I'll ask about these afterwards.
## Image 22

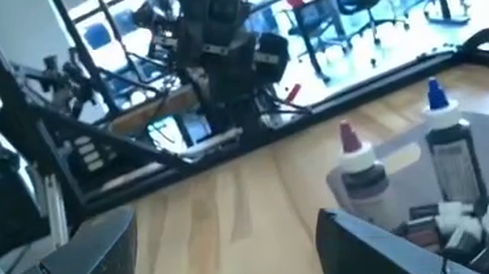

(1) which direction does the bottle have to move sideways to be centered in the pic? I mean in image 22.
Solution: left
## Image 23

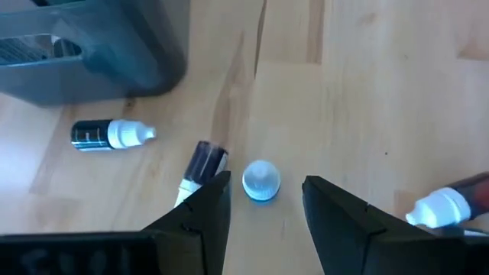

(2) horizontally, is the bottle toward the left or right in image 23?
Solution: left
